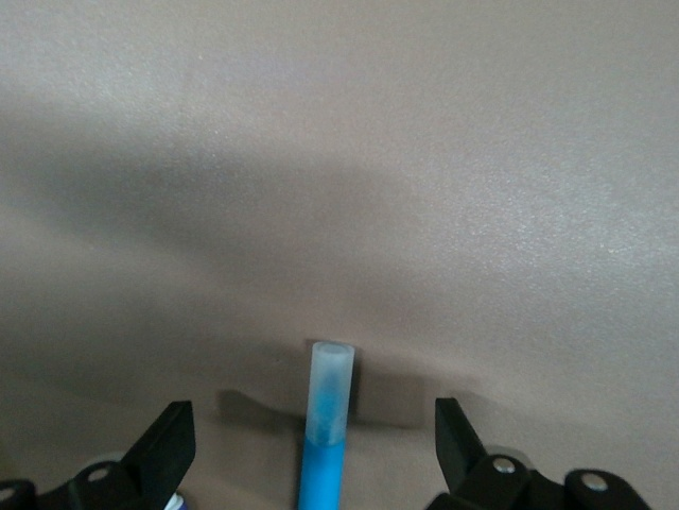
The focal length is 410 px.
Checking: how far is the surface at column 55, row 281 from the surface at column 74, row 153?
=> It's about 5.0 centimeters.
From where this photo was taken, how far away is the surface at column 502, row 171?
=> It's about 14.3 centimeters away.
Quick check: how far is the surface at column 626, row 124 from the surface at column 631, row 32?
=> That's roughly 3.0 centimeters.
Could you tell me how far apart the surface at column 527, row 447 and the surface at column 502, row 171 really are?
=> About 10.4 centimeters.
